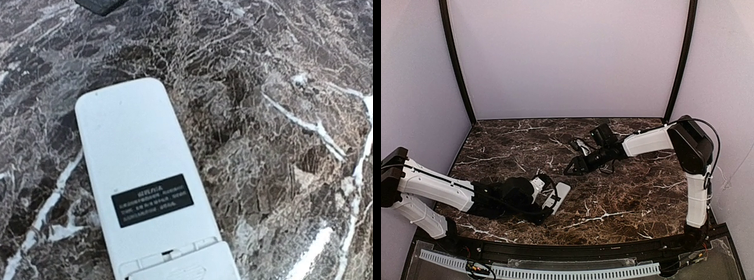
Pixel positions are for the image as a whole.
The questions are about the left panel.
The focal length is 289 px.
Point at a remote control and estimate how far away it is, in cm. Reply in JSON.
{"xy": [145, 195], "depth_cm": 13.9}
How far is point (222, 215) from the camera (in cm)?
15.2
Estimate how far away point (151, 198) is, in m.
0.138
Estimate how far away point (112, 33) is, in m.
0.202
